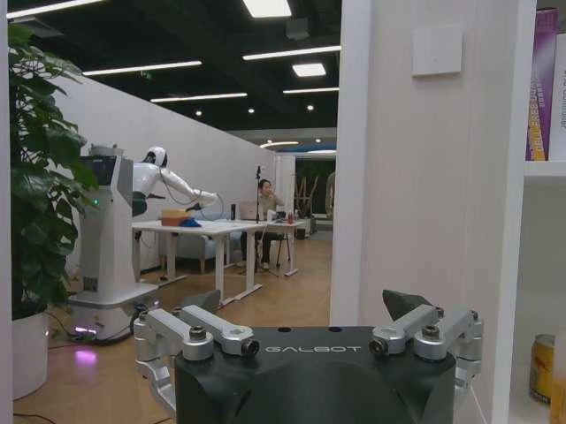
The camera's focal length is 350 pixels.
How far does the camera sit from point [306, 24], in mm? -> 5429mm
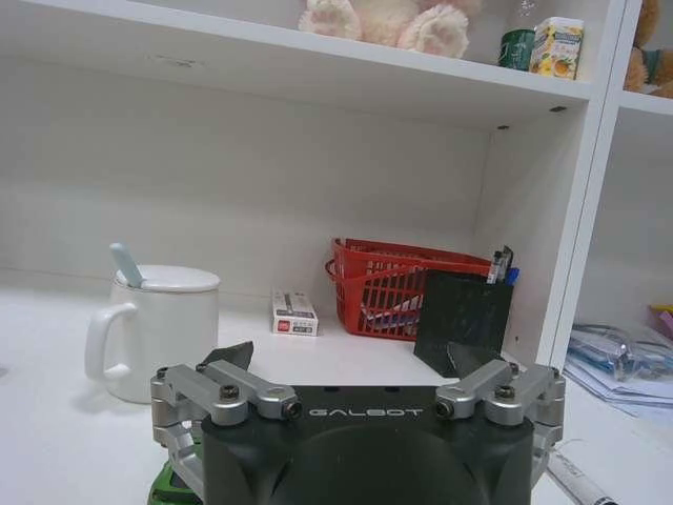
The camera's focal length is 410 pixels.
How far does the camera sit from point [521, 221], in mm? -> 578mm
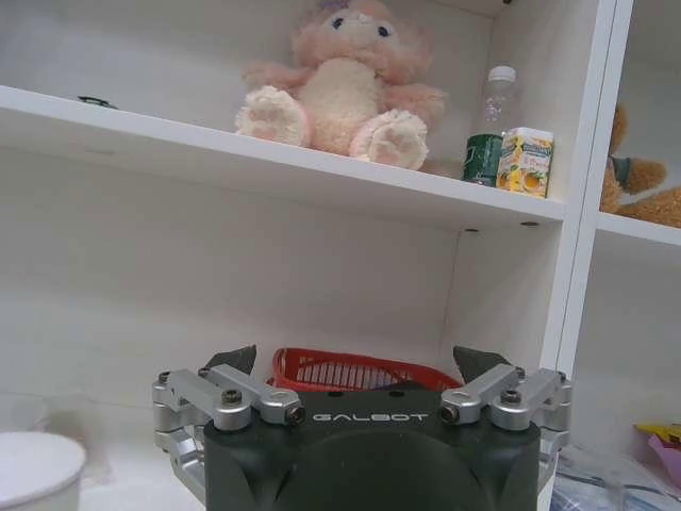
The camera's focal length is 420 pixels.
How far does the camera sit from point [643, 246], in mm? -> 484mm
